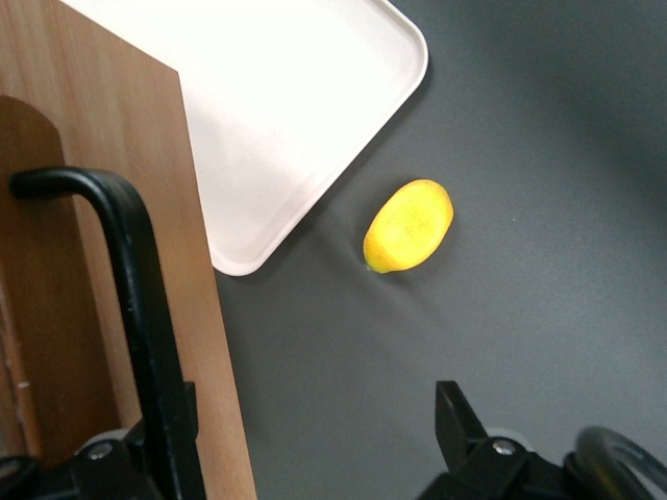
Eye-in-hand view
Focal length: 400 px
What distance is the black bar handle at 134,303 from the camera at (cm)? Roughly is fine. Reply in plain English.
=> Roughly 10 centimeters.
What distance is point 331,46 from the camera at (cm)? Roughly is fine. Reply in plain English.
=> Roughly 34 centimeters.
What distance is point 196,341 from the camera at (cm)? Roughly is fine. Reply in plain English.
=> Roughly 19 centimeters.
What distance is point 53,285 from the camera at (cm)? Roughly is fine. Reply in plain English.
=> Roughly 12 centimeters.
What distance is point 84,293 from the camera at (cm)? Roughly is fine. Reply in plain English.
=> Roughly 13 centimeters.
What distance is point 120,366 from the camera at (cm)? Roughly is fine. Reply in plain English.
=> Roughly 14 centimeters.
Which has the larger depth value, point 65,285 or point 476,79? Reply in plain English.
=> Point 476,79 is more distant.
